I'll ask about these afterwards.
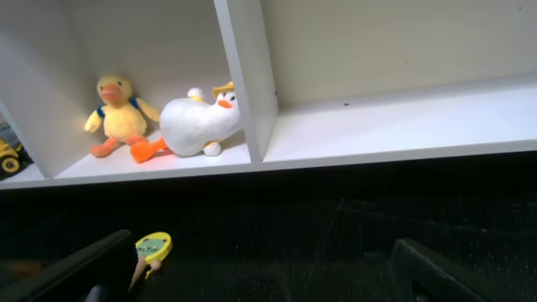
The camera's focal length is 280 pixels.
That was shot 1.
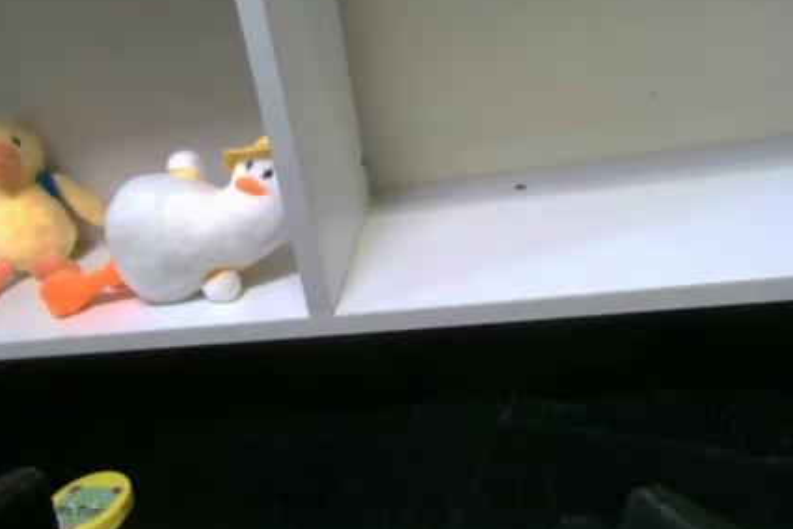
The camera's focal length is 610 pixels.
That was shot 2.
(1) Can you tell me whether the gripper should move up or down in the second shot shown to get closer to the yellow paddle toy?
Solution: down
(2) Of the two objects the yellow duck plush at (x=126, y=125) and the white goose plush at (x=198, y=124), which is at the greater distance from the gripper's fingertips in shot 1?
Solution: the yellow duck plush
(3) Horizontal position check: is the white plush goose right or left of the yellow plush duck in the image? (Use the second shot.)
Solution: right
